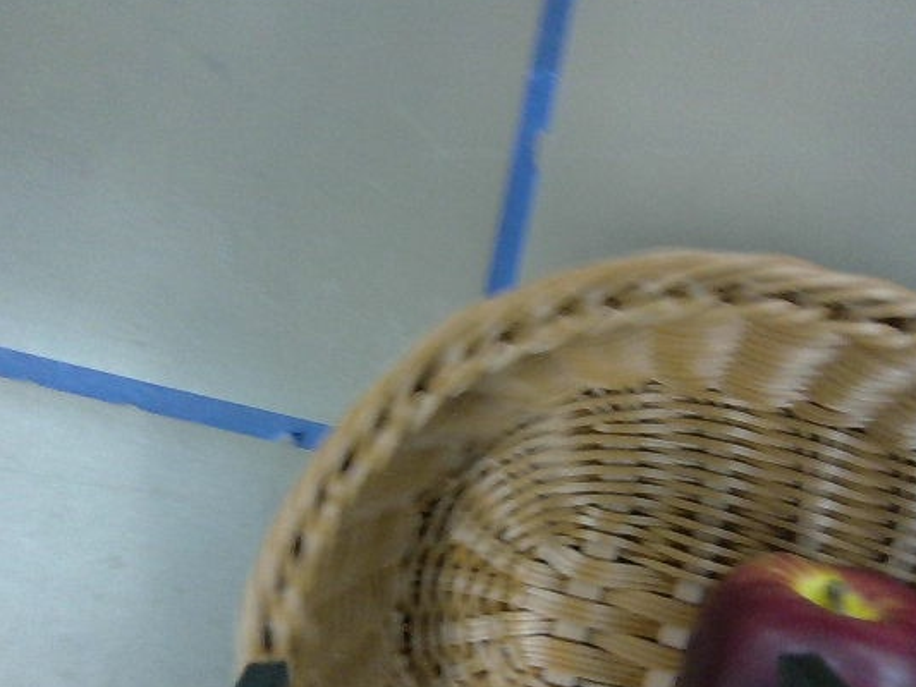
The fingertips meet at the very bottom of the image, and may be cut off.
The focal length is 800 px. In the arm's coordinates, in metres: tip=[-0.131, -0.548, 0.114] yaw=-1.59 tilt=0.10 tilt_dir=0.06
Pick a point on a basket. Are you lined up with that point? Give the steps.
Basket: at (487, 567)
Going straight down, the gripper lands at: (510, 564)
Error right in the image ≈ -0.008 m
Error up in the image ≈ -0.001 m
Image right, in the arm's axes = (cos(yaw), sin(yaw)) = (cos(-1.59), sin(-1.59)) = (-0.019, -1.000)
Image up, in the arm's axes = (-sin(yaw), cos(yaw)) = (1.000, -0.019)
Move = error right * image right + error up * image up = -0.008 * (-0.019, -1.000) + (-0.001) * (1.000, -0.019) = (-0.001, 0.008) m
Goal = tip + move = (-0.131, -0.548) + (-0.001, 0.008) = (-0.132, -0.540) m
Length of the move = sqrt((-0.001)^2 + 0.008^2) = 0.008 m
Lined up (within 0.02 m)? 0.008 < 0.02, so yes
